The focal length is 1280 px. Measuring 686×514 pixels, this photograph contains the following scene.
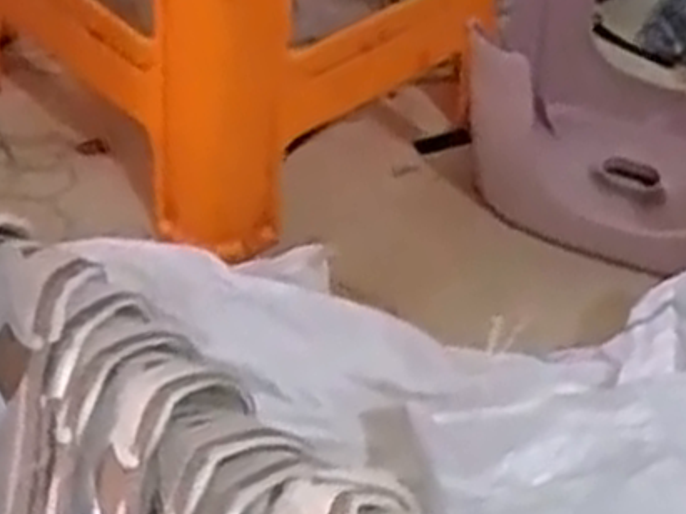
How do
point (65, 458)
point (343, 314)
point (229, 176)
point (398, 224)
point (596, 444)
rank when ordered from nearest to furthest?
point (65, 458), point (596, 444), point (343, 314), point (229, 176), point (398, 224)

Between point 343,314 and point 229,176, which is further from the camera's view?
point 229,176

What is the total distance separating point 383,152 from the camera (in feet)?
3.732

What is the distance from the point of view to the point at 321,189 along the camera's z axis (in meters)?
1.139

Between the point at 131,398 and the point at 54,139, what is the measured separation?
48.4 centimetres

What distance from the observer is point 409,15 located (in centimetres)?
105.4

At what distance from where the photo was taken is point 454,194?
1.132 metres

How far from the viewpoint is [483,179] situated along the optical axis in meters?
1.136

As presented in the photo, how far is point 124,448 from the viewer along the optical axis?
0.604 meters

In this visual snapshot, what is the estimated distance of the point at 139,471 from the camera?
0.600m

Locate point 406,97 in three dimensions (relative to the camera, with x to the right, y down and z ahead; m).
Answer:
(0.057, -0.143, 1.153)

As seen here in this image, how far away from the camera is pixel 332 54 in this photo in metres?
0.994

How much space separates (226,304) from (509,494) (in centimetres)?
21.7

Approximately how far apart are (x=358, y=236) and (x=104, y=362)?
512 mm

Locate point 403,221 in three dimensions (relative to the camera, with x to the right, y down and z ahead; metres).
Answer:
(0.053, -0.031, 1.130)

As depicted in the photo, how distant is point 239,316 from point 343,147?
35.6cm

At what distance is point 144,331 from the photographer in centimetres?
68.3

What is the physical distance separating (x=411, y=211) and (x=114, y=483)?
57.5 cm

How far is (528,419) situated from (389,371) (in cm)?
10.9

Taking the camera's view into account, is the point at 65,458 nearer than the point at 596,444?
Yes

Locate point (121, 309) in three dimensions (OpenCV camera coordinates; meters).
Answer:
(-0.118, 0.028, 0.687)

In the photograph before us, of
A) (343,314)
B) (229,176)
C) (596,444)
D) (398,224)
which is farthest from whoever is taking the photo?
(398,224)

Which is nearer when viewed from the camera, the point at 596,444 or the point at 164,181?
the point at 596,444
